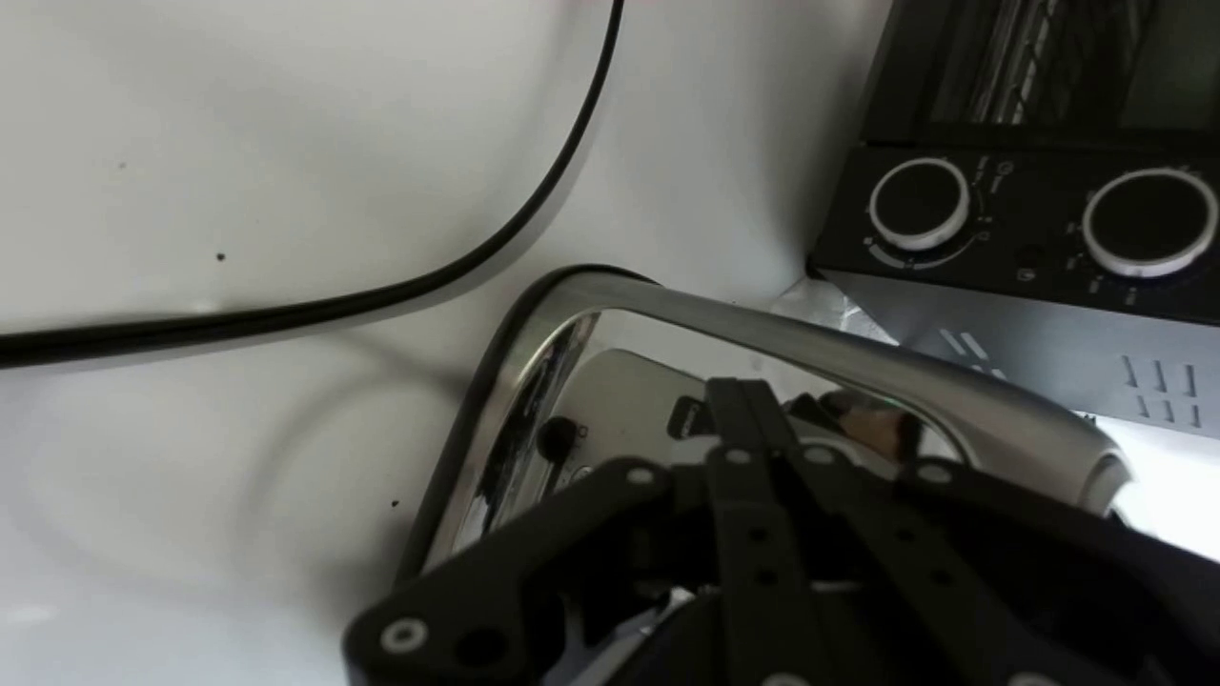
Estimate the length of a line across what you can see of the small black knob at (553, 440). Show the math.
Physical size ≈ 1.3 cm
Opposite edges: (544, 458), (567, 418)
Size in the image = √((567 - 544)² + (458 - 418)²) = 46 px
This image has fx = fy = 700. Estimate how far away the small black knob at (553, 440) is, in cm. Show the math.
Distance = focal length · physical size / size in the image = 700 · 1.3 / 46 = 19.8 cm
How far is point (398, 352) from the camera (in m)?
0.225
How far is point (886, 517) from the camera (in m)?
0.102
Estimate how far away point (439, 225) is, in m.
0.228
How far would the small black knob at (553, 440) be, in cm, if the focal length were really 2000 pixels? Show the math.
Distance = focal length · physical size / size in the image = 2000 · 1.3 / 46 = 56.5 cm
